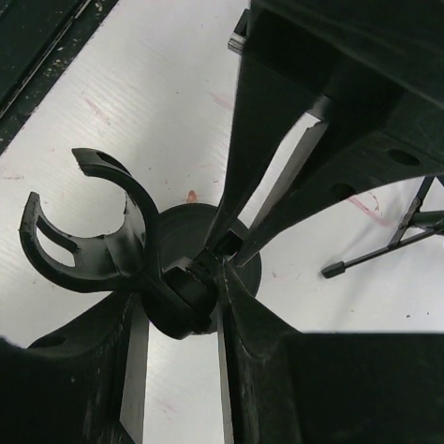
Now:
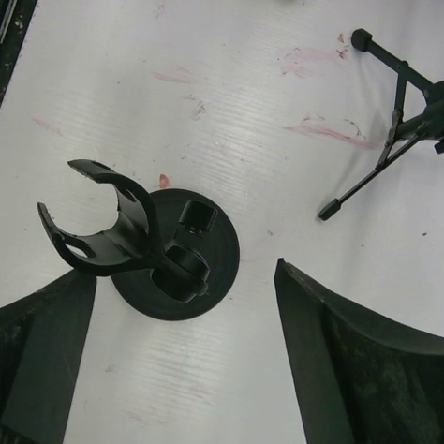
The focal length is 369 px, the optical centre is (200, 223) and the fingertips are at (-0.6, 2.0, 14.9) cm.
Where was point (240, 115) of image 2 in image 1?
[278, 159]
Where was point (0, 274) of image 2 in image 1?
[7, 239]
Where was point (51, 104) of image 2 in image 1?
[108, 91]
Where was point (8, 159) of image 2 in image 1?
[50, 130]
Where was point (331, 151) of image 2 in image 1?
[349, 216]
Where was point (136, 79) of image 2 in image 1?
[194, 94]
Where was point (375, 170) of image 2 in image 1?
[386, 247]
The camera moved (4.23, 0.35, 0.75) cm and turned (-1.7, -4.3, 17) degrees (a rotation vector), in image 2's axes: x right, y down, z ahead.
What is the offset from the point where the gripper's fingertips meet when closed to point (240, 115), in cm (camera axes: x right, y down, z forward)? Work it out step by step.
Match in image 1: (278, 159)
Lens distortion: small
Corrected for the turn = (278, 159) rotated by (1.7, 4.3, -17) degrees = (283, 122)
Disparity in x = 283 − 240 = 43 px
Pixels from centre = 283 − 200 = 83 px
Depth = (focal length × move right − pixels from centre × move ahead) / disparity = (369 × 4.23 − 83 × 0.75) / 43 = (1560.87 − 62.25) / 43 = 1498.62 / 43 = 34.9 cm
Right of the camera = (x − centre x) × depth / focal length = (240 − 200) × 34.9 / 369 = 3.8 cm
Down from the camera = (y − centre y) × depth / focal length = (115 − 223) × 34.9 / 369 = -10.2 cm
Offset = (right, down, depth) − fingertips = (3.8, -10.2, 34.9) − (-0.6, 2.0, 14.9) = (4.4, -12.2, 20.0) cm
If I closed now, would that point be between the fingertips? no
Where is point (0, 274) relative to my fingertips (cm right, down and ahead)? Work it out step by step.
Match in image 1: (7, 239)
Lens distortion: small
Corrected for the turn = (7, 239) rotated by (1.7, 4.3, -17) degrees = (52, 277)
Disparity in x = 52 − 0 = 52 px
Pixels from centre = 52 − 200 = -148 px
Depth = (focal length × move right − pixels from centre × move ahead) / disparity = (369 × 4.23 − (-148) × 0.75) / 52 = (1560.87 − (-111)) / 52 = 1671.87 / 52 = 32.2 cm
Right of the camera ≈ -17.7 cm
Down from the camera ≈ 4.5 cm
Offset = (right, down, depth) − fingertips = (-17.7, 4.5, 32.2) − (-0.6, 2.0, 14.9) = (-17.1, 2.5, 17.3) cm
If I closed now, would that point be between the fingertips? no
